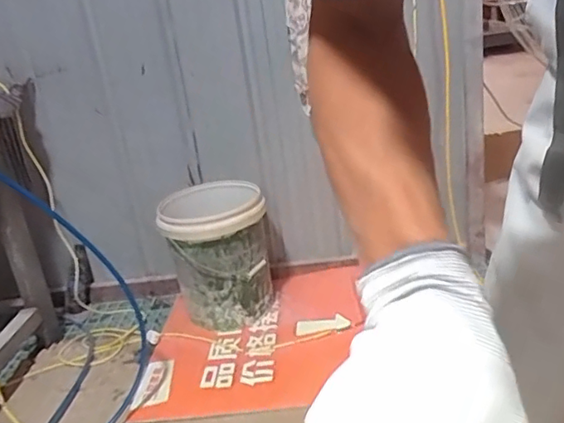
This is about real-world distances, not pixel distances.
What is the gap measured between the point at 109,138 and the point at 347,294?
0.901m

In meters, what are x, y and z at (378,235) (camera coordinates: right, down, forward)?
(0.054, 0.013, 0.299)

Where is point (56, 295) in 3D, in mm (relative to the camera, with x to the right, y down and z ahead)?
(-779, 289, 1909)

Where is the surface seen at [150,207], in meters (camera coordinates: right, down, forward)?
(-0.453, -0.015, 1.869)

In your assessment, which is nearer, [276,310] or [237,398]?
[237,398]

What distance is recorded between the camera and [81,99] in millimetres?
1708

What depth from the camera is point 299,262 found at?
1877mm

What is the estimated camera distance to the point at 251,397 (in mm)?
1382

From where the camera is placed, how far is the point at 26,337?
1669 millimetres

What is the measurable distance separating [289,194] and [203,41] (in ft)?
1.913

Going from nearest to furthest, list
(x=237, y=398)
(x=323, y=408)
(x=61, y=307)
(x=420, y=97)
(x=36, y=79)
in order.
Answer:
(x=323, y=408), (x=420, y=97), (x=237, y=398), (x=36, y=79), (x=61, y=307)

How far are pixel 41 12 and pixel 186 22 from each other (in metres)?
0.446

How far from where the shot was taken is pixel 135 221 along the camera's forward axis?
181.0 cm

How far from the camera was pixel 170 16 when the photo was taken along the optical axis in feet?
5.277

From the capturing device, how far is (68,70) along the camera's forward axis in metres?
1.699

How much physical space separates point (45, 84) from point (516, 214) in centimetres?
155.9

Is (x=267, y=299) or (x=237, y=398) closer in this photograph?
(x=237, y=398)

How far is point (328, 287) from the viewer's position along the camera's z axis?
170.7 cm

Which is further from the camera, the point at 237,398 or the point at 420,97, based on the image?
the point at 237,398

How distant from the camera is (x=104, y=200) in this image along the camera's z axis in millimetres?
1724

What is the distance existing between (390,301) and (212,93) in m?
1.468

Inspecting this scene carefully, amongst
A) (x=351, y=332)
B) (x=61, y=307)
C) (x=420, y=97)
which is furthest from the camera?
(x=61, y=307)

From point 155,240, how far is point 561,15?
1.643m
